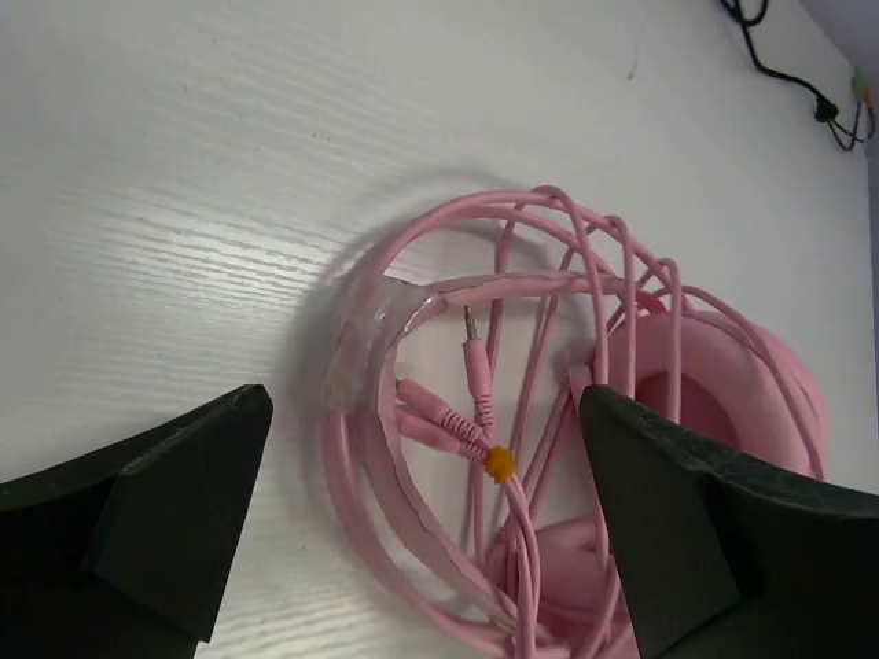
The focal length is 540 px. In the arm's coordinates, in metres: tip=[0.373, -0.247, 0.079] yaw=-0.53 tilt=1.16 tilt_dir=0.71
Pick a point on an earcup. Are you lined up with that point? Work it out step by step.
Earcup: pixel (734, 404)
Where the gripper would land if it went straight down: (365, 400)
Offset right in the picture: about 0.143 m
Offset up in the picture: about -0.001 m
Picture right, in the arm's axes = (cos(yaw), sin(yaw)) = (cos(-0.53), sin(-0.53)) = (0.863, -0.506)
Picture up, in the arm's axes = (-sin(yaw), cos(yaw)) = (0.506, 0.863)
Move = offset right * picture right + offset up * picture up = 0.143 * (0.863, -0.506) + (-0.001) * (0.506, 0.863) = (0.123, -0.073) m
Goal = tip + move = (0.373, -0.247) + (0.123, -0.073) = (0.496, -0.320) m
Distance to move = sqrt(0.123^2 + (-0.073)^2) = 0.143 m
Lined up (within 0.02 m)? 0.143 >= 0.02, so no
